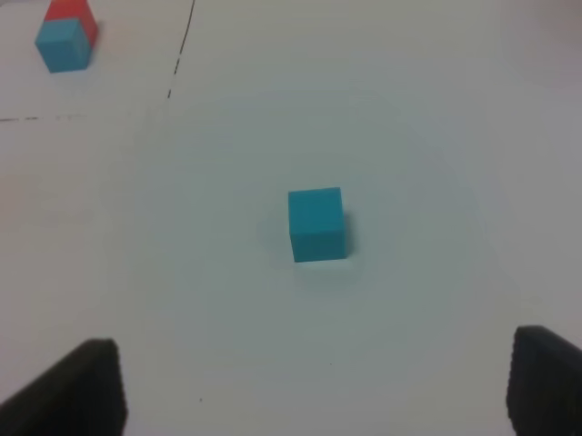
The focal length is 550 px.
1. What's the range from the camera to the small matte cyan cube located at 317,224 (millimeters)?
Around 408 millimeters.
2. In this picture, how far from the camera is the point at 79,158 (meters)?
Around 0.53 meters.
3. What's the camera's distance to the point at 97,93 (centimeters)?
Around 59 centimeters.
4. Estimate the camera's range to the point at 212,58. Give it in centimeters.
Around 61 centimeters.
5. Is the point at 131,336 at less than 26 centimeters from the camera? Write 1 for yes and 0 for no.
0
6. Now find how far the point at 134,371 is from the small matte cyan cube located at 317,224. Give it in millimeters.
Around 166 millimeters.
